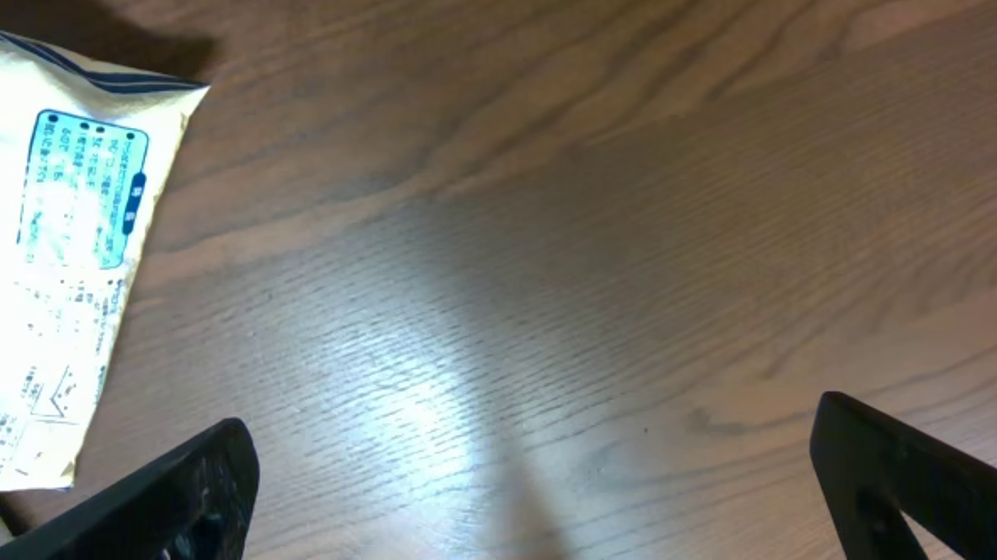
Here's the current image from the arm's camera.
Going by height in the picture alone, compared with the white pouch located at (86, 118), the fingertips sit lower.
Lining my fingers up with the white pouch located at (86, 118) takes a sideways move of 15.7 centimeters left.
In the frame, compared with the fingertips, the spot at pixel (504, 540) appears lower.
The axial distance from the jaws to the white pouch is 12.5 centimeters.
